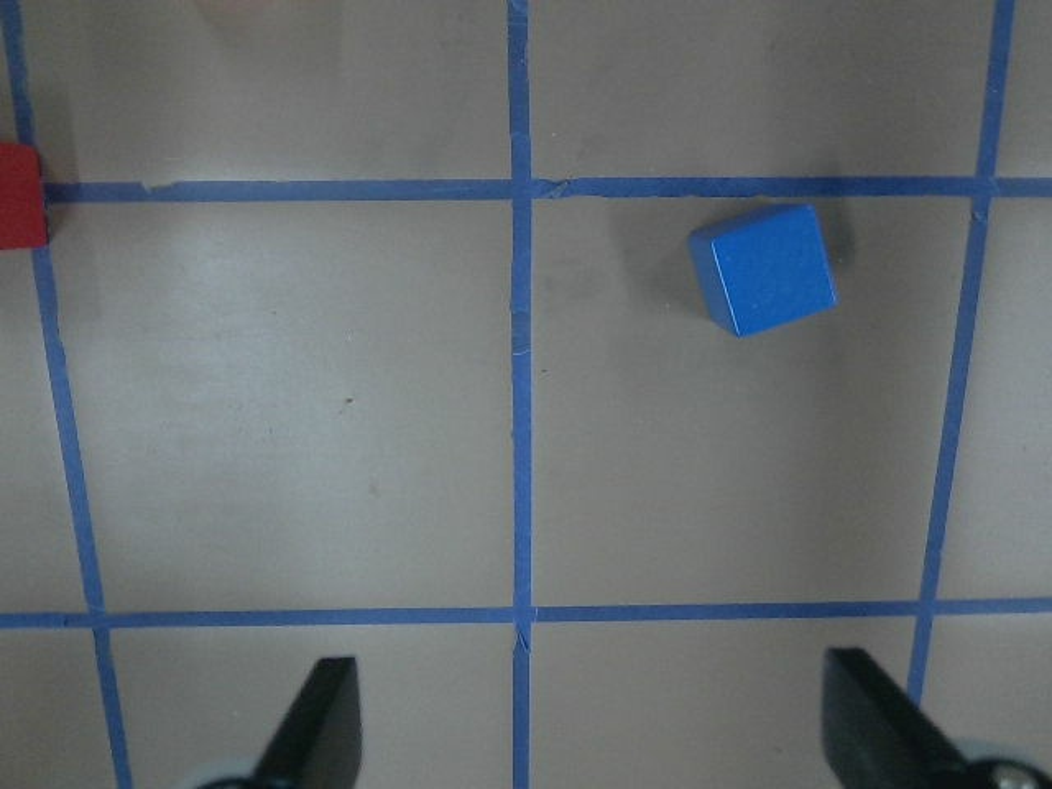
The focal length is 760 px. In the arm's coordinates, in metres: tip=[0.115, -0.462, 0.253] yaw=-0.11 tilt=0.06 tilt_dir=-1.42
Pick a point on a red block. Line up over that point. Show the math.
Red block: at (23, 226)
Going straight down, the gripper lands at: (544, 418)
Gap right in the image: about -0.254 m
Gap up in the image: about 0.110 m
Image right, in the arm's axes = (cos(yaw), sin(yaw)) = (cos(-0.11), sin(-0.11)) = (0.994, -0.110)
Image up, in the arm's axes = (-sin(yaw), cos(yaw)) = (0.110, 0.994)
Move = gap right * image right + gap up * image up = -0.254 * (0.994, -0.110) + 0.110 * (0.110, 0.994) = (-0.240, 0.137) m
New position = tip + move = (0.115, -0.462) + (-0.240, 0.137) = (-0.125, -0.325) m
Length of the move = sqrt((-0.240)^2 + 0.137^2) = 0.276 m
Already lined up (within 0.02 m)? 0.276 >= 0.02, so no
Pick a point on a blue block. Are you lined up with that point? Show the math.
Blue block: at (761, 262)
Going straight down, the gripper lands at: (544, 418)
Gap right in the image: about 0.100 m
Gap up in the image: about 0.081 m
Image right, in the arm's axes = (cos(yaw), sin(yaw)) = (cos(-0.11), sin(-0.11)) = (0.994, -0.110)
Image up, in the arm's axes = (-sin(yaw), cos(yaw)) = (0.110, 0.994)
Move = gap right * image right + gap up * image up = 0.100 * (0.994, -0.110) + 0.081 * (0.110, 0.994) = (0.108, 0.070) m
New position = tip + move = (0.115, -0.462) + (0.108, 0.070) = (0.223, -0.392) m
Length of the move = sqrt(0.108^2 + 0.070^2) = 0.129 m
Lined up (within 0.02 m)? 0.129 >= 0.02, so no
